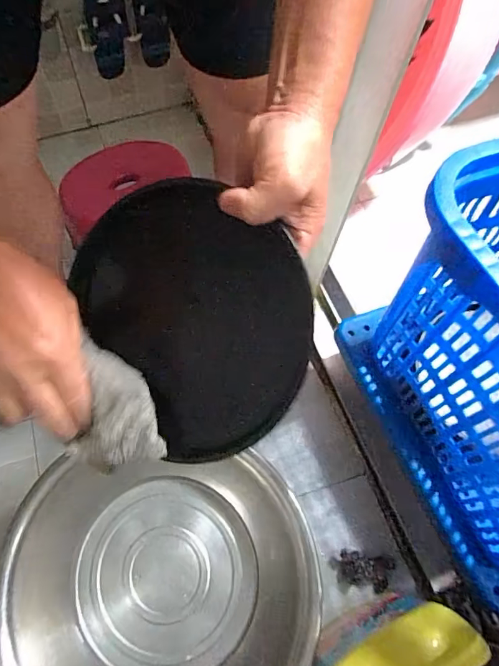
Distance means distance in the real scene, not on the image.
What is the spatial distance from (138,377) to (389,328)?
0.411 metres

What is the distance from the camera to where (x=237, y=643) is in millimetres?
660

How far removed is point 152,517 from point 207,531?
3.98 inches

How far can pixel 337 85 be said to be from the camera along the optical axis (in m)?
0.318

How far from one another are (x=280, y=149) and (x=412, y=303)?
32.7 centimetres

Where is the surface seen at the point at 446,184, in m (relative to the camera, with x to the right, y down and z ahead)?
(0.185, -0.141, 0.437)

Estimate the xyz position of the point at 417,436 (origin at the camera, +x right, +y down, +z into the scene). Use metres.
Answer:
(0.243, 0.153, 0.663)

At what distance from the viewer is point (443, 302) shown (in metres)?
0.505

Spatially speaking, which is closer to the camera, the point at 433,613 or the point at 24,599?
the point at 433,613

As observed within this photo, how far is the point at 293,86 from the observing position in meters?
0.317

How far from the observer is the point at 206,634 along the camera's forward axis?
67.1 centimetres

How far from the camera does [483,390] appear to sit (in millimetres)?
514

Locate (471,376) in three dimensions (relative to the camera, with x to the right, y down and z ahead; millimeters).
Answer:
(251, 51, 525)

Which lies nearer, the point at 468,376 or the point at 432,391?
the point at 468,376

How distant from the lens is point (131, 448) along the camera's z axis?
1.148 ft

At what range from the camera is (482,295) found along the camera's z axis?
426 mm

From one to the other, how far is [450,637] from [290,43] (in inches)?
24.04

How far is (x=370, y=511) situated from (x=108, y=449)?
0.585 metres

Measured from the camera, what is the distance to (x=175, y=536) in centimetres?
74.0

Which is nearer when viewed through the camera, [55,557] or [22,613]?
[22,613]

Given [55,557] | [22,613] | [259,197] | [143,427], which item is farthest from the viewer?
[55,557]

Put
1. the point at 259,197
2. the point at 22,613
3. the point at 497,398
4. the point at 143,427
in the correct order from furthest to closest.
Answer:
the point at 22,613 → the point at 497,398 → the point at 143,427 → the point at 259,197

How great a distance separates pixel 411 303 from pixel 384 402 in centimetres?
19.6
